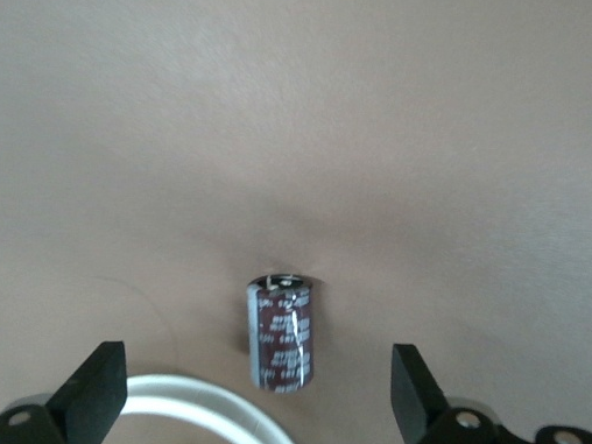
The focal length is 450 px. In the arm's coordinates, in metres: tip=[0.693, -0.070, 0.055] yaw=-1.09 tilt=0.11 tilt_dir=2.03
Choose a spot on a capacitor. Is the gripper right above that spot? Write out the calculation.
Capacitor: pixel (280, 336)
Where the gripper would land: (271, 332)
Offset right in the image: about 0.004 m
Offset up in the image: about -0.002 m
Image right, in the arm's axes = (cos(yaw), sin(yaw)) = (cos(-1.09), sin(-1.09)) = (0.462, -0.887)
Image up, in the arm's axes = (-sin(yaw), cos(yaw)) = (0.887, 0.462)
Move = offset right * image right + offset up * image up = 0.004 * (0.462, -0.887) + (-0.002) * (0.887, 0.462) = (0.000, -0.004) m
Goal = tip + move = (0.693, -0.070) + (0.000, -0.004) = (0.693, -0.074) m
Length of the move = sqrt(0.000^2 + (-0.004)^2) = 0.004 m
Lined up (within 0.02 m)? 0.004 < 0.02, so yes
